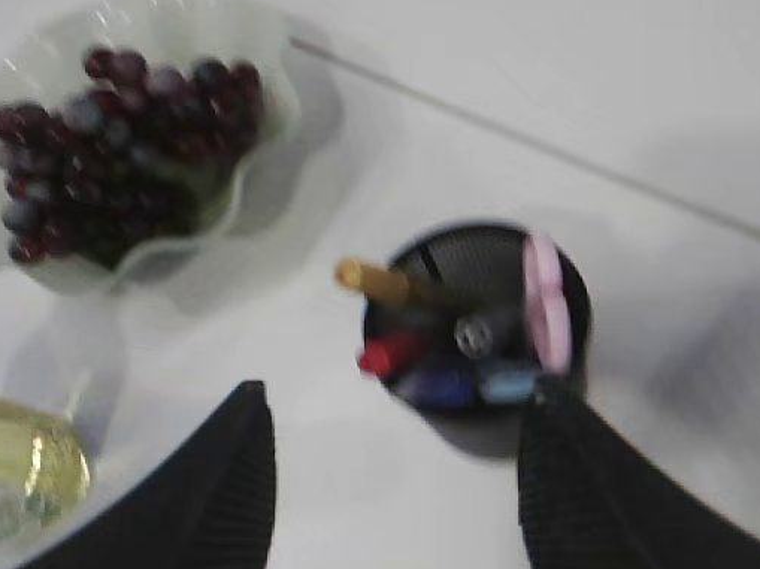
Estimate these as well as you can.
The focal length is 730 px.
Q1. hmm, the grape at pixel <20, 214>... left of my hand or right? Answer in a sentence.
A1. Relative to the gripper, the grape at pixel <20, 214> is on the left.

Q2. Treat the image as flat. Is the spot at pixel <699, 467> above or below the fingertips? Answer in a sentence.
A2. The spot at pixel <699, 467> appears below the fingertips in the image.

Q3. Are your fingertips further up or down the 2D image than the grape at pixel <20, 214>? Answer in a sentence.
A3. In the 2D image, the fingertips appear further down.

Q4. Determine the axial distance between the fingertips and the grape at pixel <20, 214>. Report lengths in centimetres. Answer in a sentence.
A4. Projected onto the approach axis, the distance from the fingertips to the grape at pixel <20, 214> comes to 24.8cm.

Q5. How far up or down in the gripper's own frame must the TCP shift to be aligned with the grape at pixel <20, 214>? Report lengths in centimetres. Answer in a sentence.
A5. The up/down offset of the grape at pixel <20, 214> from the tool axis, in the gripper's own frame, is 6.6cm down.

